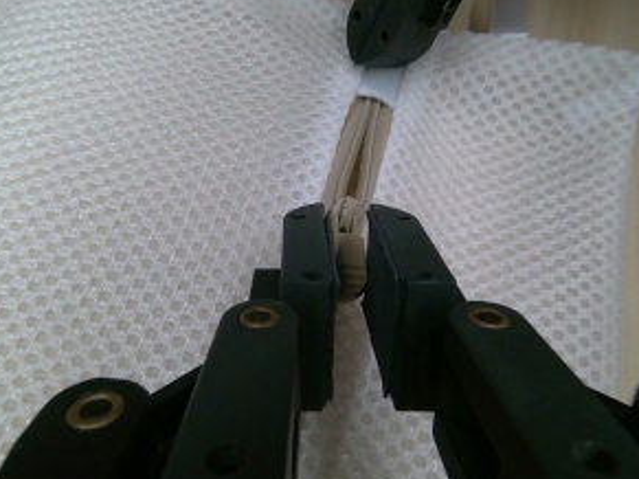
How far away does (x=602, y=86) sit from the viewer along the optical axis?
0.132 m

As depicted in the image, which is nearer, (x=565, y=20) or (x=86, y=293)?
(x=86, y=293)

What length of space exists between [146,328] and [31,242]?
0.119 ft

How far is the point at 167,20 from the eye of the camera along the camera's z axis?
0.474ft

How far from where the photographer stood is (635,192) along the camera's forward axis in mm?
143

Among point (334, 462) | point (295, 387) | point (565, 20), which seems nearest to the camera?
point (295, 387)

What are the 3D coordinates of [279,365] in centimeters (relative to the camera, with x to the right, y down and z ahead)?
(-0.5, 1.6, 6.1)

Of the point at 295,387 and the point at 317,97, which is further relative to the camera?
the point at 317,97

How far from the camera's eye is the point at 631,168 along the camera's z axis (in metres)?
0.146

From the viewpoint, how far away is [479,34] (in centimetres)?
14.4

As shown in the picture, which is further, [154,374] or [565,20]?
[565,20]

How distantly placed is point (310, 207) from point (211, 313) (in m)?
0.036

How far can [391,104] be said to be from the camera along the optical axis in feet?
0.455

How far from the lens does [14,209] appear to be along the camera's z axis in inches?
4.61

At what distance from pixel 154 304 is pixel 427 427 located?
0.229 ft

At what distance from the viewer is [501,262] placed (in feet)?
0.412

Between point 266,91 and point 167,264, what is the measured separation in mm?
58

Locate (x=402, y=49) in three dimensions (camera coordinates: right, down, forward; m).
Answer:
(0.023, -0.053, 0.132)

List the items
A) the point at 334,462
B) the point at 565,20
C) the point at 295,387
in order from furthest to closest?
the point at 565,20 > the point at 334,462 > the point at 295,387

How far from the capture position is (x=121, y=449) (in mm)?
52

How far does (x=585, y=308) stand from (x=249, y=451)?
0.358ft

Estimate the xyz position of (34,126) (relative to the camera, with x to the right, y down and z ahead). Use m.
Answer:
(-0.077, -0.031, 0.126)

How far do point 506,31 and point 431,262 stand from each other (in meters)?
0.105
